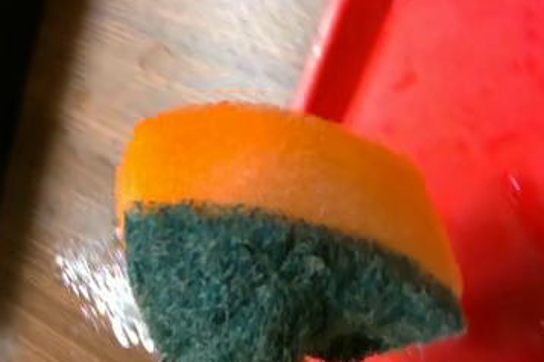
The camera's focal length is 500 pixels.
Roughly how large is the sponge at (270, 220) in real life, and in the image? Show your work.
True span ≈ 4.4 cm
Edges: (221, 104), (331, 361)
Span in pixels = √((331 - 221)² + (361 - 104)²) = 280 px
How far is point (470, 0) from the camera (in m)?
0.138
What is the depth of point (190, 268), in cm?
6.6
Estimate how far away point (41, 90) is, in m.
0.218
